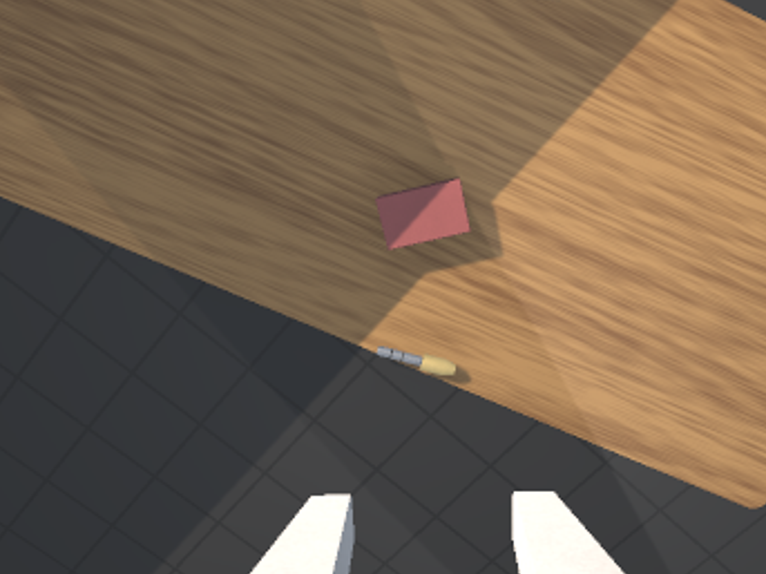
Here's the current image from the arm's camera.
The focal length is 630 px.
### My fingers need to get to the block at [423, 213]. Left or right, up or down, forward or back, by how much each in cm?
To get to the block at [423, 213]: 0.2cm left, 1.8cm up and 27.8cm forward.

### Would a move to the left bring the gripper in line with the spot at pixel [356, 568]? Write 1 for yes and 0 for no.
1

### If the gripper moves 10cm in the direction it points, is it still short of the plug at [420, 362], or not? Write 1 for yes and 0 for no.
1

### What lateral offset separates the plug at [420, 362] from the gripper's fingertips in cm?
Approximately 0.3cm left.

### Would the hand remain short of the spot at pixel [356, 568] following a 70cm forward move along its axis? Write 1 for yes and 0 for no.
0

